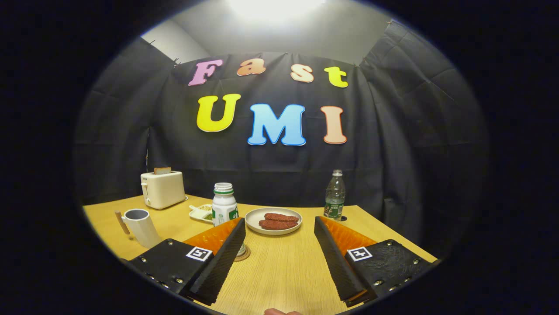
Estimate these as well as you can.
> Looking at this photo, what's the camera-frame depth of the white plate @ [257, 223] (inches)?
Roughly 18.6 inches from the viewpoint.
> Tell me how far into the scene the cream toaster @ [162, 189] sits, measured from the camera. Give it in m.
Maybe 0.425 meters.
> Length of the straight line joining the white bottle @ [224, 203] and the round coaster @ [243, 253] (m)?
Somewhere around 0.173 meters.
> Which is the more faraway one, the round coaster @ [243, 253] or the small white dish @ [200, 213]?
I think the small white dish.
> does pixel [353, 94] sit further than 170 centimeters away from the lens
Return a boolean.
False
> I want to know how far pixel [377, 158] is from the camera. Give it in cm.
Depth: 79.2 centimeters.
